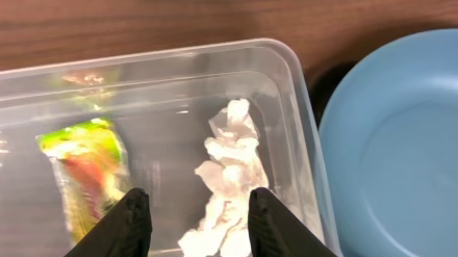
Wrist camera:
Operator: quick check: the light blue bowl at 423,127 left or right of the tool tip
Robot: right
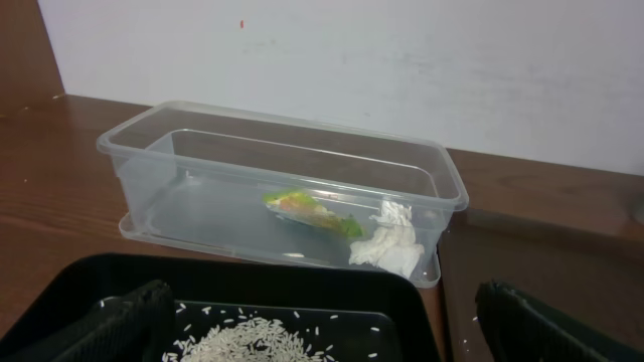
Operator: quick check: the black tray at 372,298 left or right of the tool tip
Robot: right
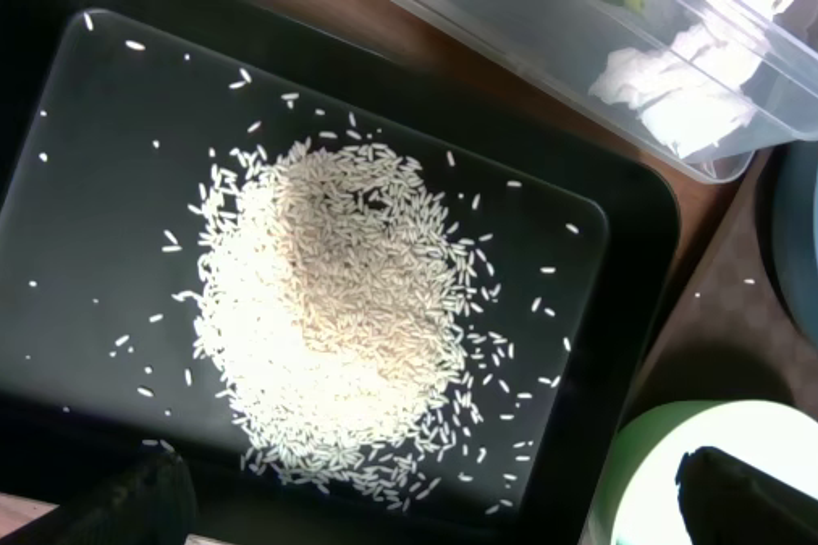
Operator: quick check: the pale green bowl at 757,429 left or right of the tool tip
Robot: right
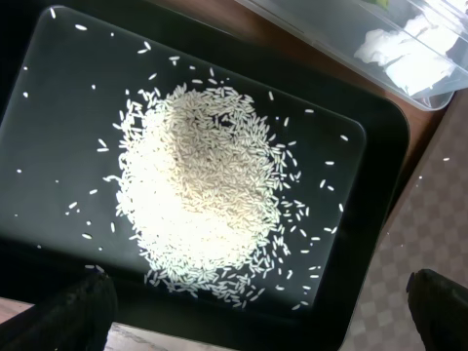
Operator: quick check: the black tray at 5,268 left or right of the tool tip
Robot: left
